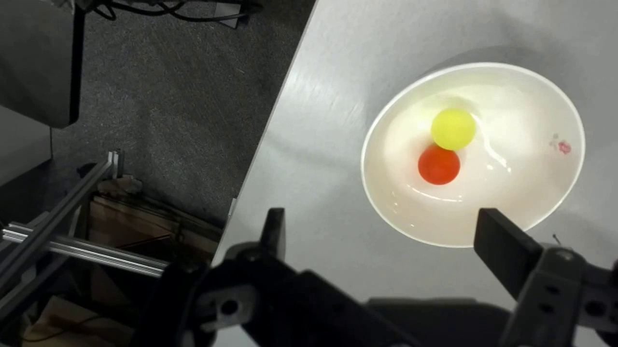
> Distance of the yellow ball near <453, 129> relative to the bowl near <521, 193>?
Roughly 9.2 cm.
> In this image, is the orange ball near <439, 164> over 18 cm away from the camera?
Yes.
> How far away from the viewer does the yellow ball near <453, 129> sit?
Roughly 31.4 cm.
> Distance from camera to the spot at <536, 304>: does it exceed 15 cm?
No.
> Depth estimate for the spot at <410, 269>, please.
Roughly 46.7 cm.
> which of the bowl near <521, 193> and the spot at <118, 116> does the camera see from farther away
The spot at <118, 116>.
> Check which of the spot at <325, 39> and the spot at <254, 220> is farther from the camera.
The spot at <254, 220>.
